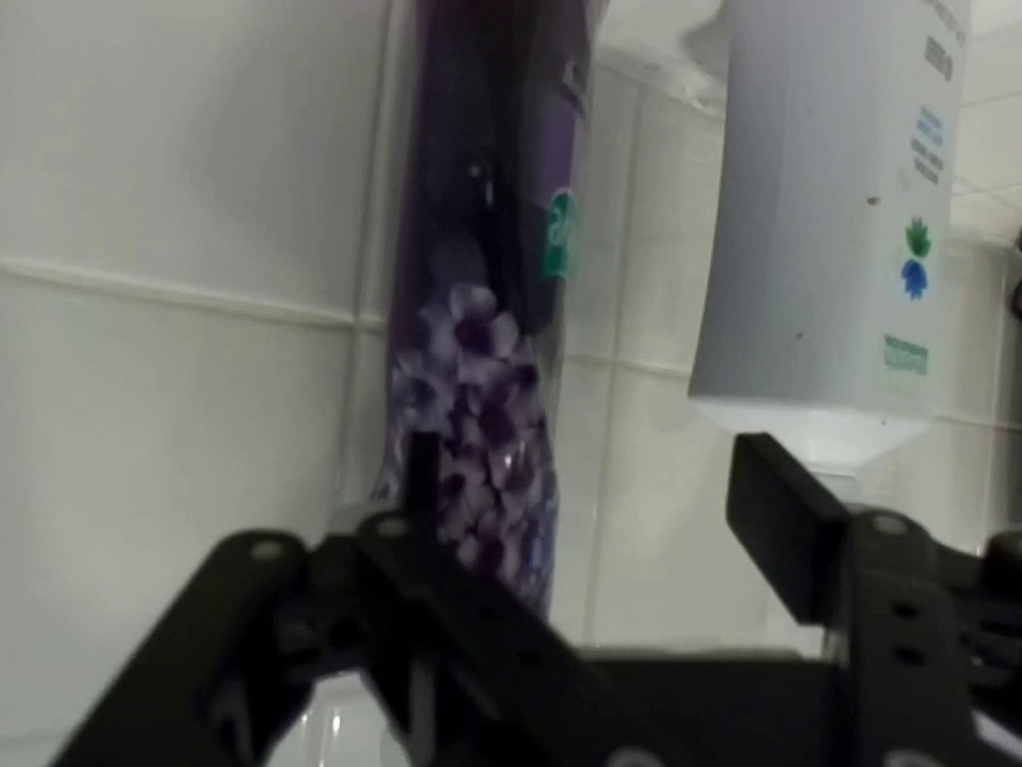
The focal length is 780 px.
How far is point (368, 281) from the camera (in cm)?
23.8
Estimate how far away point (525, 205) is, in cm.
17.6
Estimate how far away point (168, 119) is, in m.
0.203
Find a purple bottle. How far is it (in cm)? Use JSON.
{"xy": [482, 362], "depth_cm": 17.5}
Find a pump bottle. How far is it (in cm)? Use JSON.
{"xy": [828, 213], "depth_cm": 20.1}
